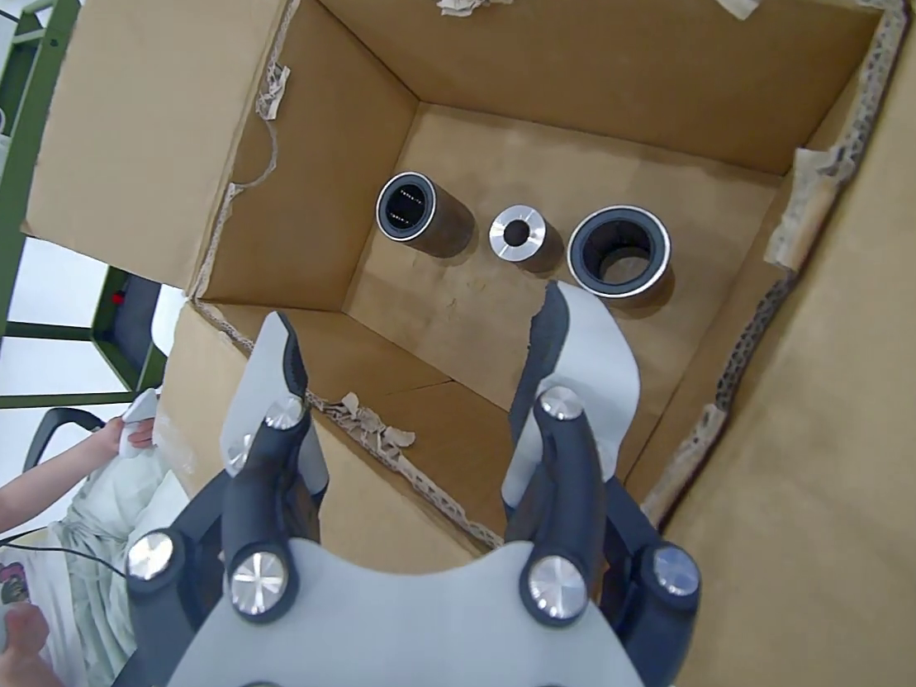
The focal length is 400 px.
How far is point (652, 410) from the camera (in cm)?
25.3
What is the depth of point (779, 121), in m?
0.176
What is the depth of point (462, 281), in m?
0.333
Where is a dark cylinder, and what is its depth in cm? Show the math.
Pixel: (447, 229)
Opposite edges: (379, 196), (473, 233)
Size in the image = √((473 − 379)² + (233 − 196)²) = 101 px
Actual size ≈ 8.0 cm
Distance from the camera = focal length × actual size / size in the image = 400 × 8.0 / 101 = 31.7 cm
